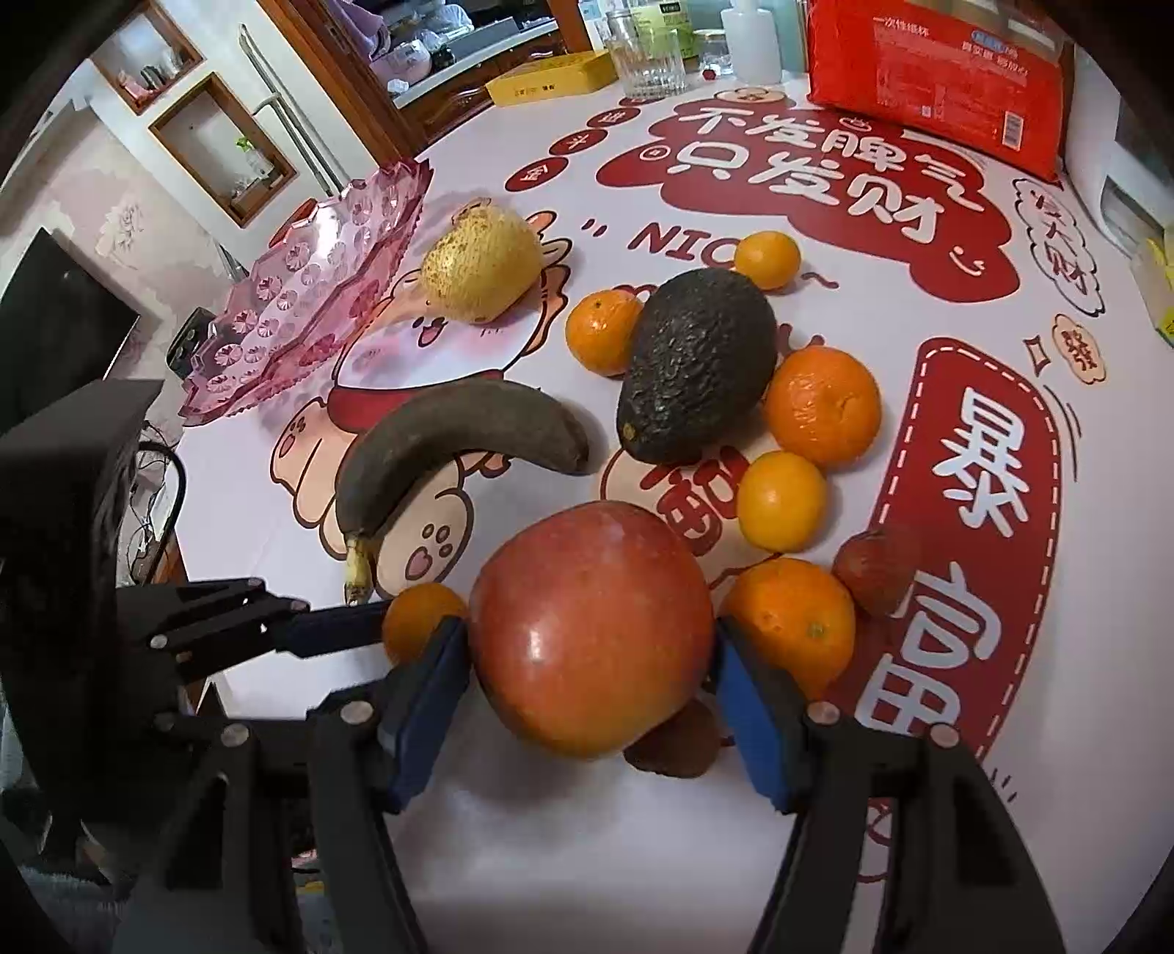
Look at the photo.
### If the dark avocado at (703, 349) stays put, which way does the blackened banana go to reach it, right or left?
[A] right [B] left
A

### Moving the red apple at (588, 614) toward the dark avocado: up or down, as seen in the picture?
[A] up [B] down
A

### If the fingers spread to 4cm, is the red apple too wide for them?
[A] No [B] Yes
B

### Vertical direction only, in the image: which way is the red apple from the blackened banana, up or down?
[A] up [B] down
B

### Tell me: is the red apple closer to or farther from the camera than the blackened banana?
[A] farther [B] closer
B

